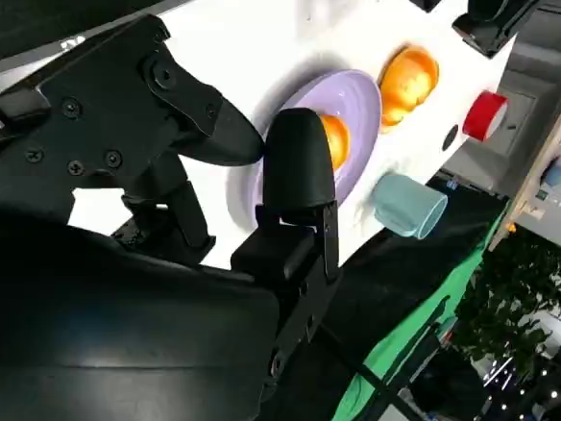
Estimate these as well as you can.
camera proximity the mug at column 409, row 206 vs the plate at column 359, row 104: The plate.
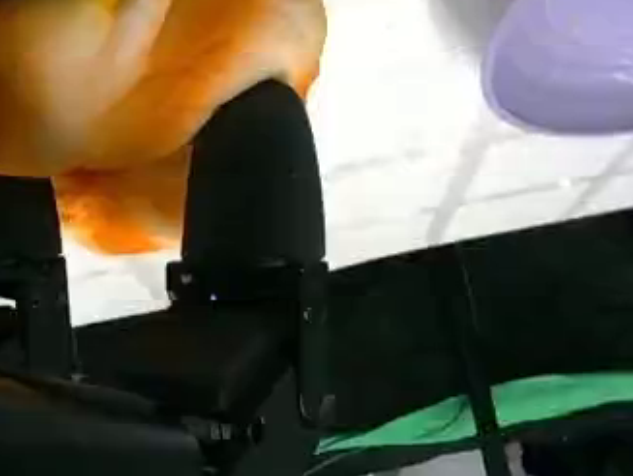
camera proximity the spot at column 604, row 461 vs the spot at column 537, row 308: The spot at column 537, row 308.
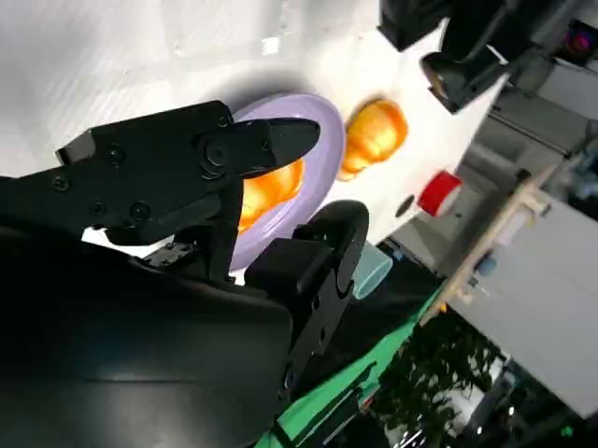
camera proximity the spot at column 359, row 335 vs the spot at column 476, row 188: The spot at column 359, row 335.
